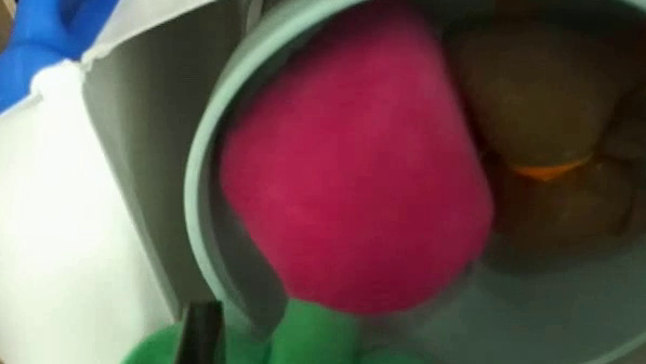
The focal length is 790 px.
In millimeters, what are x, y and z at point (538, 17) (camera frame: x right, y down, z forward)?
(43, -33, 165)

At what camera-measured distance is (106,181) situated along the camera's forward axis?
0.545 feet

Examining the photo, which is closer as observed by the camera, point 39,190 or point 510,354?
point 39,190

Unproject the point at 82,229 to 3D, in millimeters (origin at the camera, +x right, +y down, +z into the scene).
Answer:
(-52, 10, 170)

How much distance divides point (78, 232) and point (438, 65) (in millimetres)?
84

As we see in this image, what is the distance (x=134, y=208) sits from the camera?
0.569 ft

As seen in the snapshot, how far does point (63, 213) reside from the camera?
0.168 meters

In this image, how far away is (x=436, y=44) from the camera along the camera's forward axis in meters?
0.167

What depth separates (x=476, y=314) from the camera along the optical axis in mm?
205

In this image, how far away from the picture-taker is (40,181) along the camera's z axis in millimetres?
164

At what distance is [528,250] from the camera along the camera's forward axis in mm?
194

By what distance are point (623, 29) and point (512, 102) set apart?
0.026 metres

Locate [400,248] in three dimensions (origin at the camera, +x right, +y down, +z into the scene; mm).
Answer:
(16, 14, 165)

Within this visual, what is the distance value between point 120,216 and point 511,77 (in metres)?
0.087

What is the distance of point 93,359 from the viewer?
0.607 feet

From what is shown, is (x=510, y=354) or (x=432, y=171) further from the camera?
(x=510, y=354)

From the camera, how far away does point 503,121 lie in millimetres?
167

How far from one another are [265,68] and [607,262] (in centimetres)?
9.5

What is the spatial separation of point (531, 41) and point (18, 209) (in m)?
0.111

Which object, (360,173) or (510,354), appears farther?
(510,354)

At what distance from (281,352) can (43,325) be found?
0.181ft
